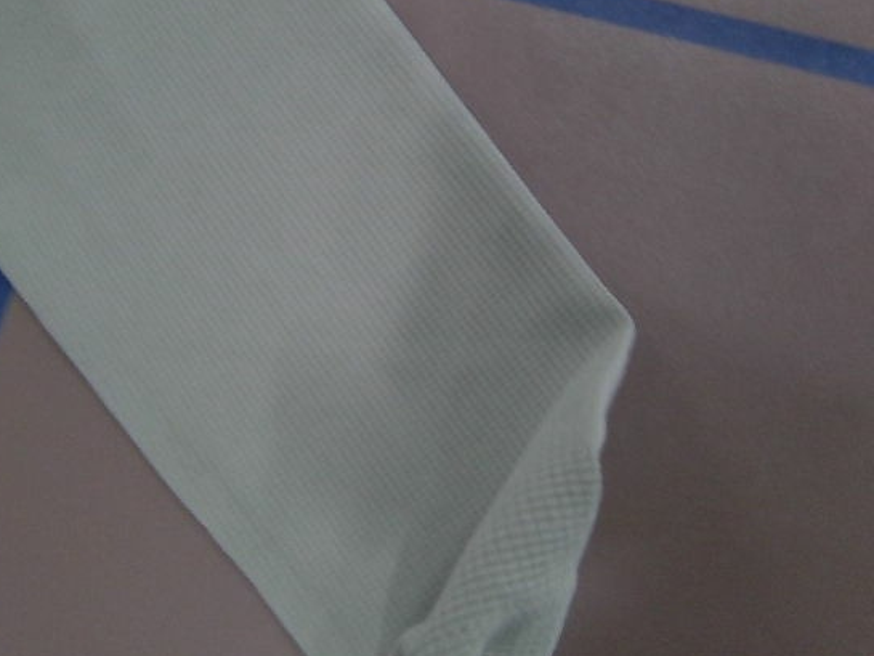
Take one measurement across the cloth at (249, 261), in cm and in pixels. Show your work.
True size ≈ 14.3 cm
Opposite edges: (92, 384), (457, 101)
Apparent size = √((457 - 92)² + (384 - 101)²) = 462 px
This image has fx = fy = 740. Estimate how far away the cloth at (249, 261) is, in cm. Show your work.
Depth = focal length · true size / apparent size = 740 · 14.3 / 462 = 22.9 cm
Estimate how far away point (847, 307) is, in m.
0.200
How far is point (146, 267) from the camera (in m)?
0.235
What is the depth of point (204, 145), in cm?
23.5
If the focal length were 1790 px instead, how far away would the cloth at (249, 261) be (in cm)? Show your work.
Depth = focal length · true size / apparent size = 1790 · 14.3 / 462 = 55.4 cm
